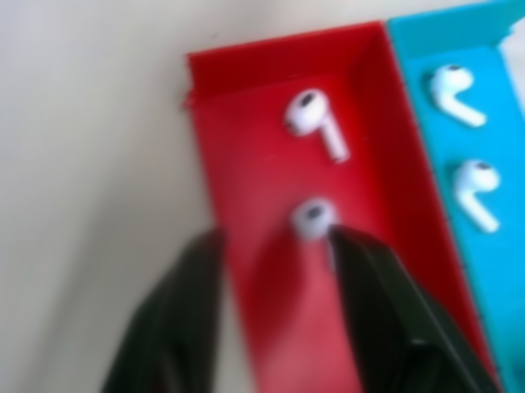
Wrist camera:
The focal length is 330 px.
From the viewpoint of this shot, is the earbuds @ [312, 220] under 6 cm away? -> nope
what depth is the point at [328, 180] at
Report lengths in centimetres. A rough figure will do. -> 15
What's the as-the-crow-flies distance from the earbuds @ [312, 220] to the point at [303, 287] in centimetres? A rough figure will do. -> 3
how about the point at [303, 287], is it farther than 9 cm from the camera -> yep
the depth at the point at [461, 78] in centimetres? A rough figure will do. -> 16
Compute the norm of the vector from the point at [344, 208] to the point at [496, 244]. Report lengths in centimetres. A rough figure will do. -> 8
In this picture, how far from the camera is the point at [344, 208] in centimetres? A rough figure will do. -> 15
